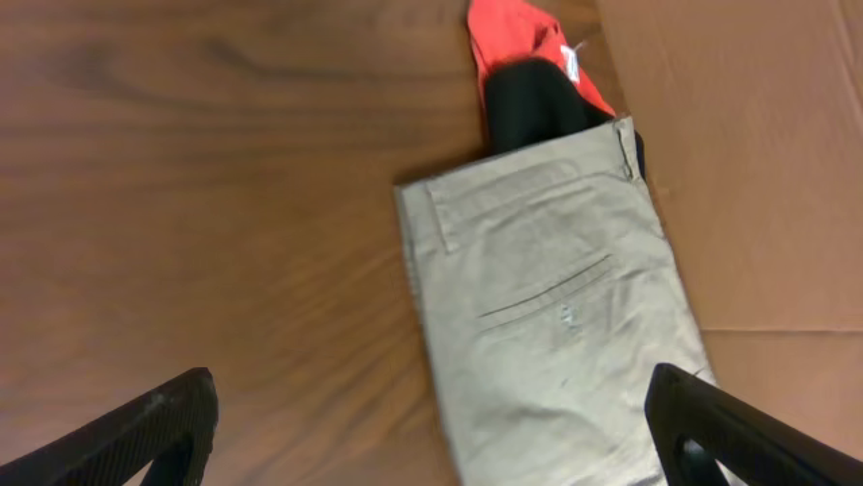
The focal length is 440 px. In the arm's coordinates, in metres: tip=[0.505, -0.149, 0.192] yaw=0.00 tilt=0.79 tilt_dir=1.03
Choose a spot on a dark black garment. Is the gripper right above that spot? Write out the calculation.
Dark black garment: pixel (537, 110)
Going straight down, the gripper lands at: (278, 362)
Error right in the image ≈ 0.176 m
Error up in the image ≈ 0.195 m
Image right, in the arm's axes = (cos(yaw), sin(yaw)) = (cos(0.00), sin(0.00)) = (1.000, 0.000)
Image up, in the arm's axes = (-sin(yaw), cos(yaw)) = (0.000, 1.000)
Move = error right × image right + error up × image up = 0.176 × (1.000, 0.000) + 0.195 × (0.000, 1.000) = (0.176, 0.195) m
Target = tip + move = (0.505, -0.149) + (0.176, 0.195) = (0.681, 0.046) m
Length of the move = √(0.176² + 0.195²) = 0.263 m
Lined up (within 0.02 m)? 0.263 ≥ 0.02, so no
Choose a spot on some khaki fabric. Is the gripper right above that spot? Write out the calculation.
Khaki fabric: pixel (556, 315)
Going straight down, the gripper lands at: (278, 362)
Error right in the image ≈ 0.193 m
Error up in the image ≈ 0.034 m
Image right, in the arm's axes = (cos(yaw), sin(yaw)) = (cos(0.00), sin(0.00)) = (1.000, 0.000)
Image up, in the arm's axes = (-sin(yaw), cos(yaw)) = (0.000, 1.000)
Move = error right × image right + error up × image up = 0.193 × (1.000, 0.000) + 0.034 × (0.000, 1.000) = (0.193, 0.034) m
Target = tip + move = (0.505, -0.149) + (0.193, 0.034) = (0.698, -0.115) m
Length of the move = √(0.193² + 0.034²) = 0.196 m
Lined up (within 0.02 m)? 0.196 ≥ 0.02, so no
